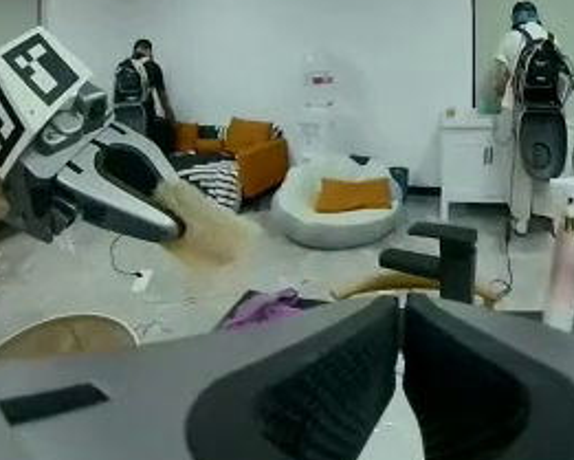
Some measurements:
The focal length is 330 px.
Operator: How far is point x=341, y=89 from where the picture was taken? Use a full sentence.
Robot: The depth of point x=341, y=89 is 279 centimeters.
Operator: What's the spatial distance between point x=190, y=104 and point x=535, y=238? Use a full sentence.
Robot: The real-world distance between point x=190, y=104 and point x=535, y=238 is approximately 366 centimeters.
Operator: Checking: how far is point x=465, y=51 from point x=341, y=89? Use a full sentence.
Robot: The real-world distance between point x=465, y=51 and point x=341, y=89 is approximately 115 centimeters.
Operator: Give the depth of point x=315, y=38 relative to the camera. Use a full sentence.
Robot: From where the picture was taken, point x=315, y=38 is about 272 centimeters away.
Operator: please estimate depth for point x=535, y=238
Use a full sentence.
Robot: The image puts point x=535, y=238 at a depth of 186 centimeters.
Operator: If you measured straight from point x=256, y=203 to point x=500, y=185 with a ruler, what would you get? Use a full sentence.
Robot: The vector from point x=256, y=203 to point x=500, y=185 has a length of 212 centimeters.
Operator: Report the depth value at point x=500, y=185. Use a full sentence.
Robot: Point x=500, y=185 appears at a camera distance of 205 centimeters.
Operator: I'd like the distance from the camera to point x=190, y=104. Use a full sentence.
Robot: The camera sees point x=190, y=104 at a depth of 372 centimeters.
